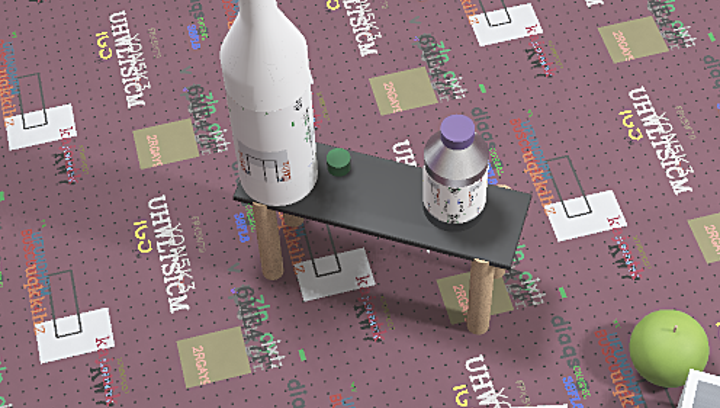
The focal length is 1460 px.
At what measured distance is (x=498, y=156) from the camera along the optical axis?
1.593 metres

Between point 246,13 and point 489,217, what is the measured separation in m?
0.330

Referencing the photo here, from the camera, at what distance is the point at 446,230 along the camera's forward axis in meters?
1.375

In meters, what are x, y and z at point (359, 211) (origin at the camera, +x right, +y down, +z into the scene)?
(-0.001, 0.007, 1.391)

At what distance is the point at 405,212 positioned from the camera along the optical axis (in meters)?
1.389

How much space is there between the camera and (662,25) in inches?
66.42

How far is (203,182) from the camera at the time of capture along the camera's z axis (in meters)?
1.583

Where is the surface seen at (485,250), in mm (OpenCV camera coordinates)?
(116, 43, 1364)

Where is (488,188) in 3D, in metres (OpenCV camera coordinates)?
(0.123, -0.015, 1.402)

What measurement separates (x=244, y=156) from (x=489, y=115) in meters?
0.378

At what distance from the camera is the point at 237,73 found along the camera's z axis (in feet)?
4.072

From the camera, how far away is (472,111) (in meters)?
1.627

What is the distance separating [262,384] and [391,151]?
1.009 feet

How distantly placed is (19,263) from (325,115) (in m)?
0.371

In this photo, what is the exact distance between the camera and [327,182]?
141.0 cm

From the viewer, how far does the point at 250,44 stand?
48.03 inches
